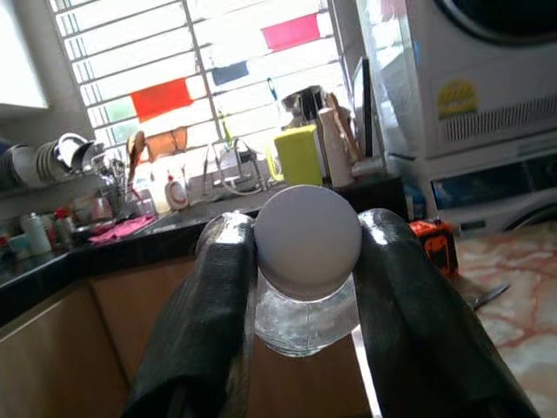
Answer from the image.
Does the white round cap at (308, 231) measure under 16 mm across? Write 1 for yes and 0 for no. 0
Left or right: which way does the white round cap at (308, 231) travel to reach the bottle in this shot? left
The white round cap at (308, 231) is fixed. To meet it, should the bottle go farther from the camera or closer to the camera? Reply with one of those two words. closer
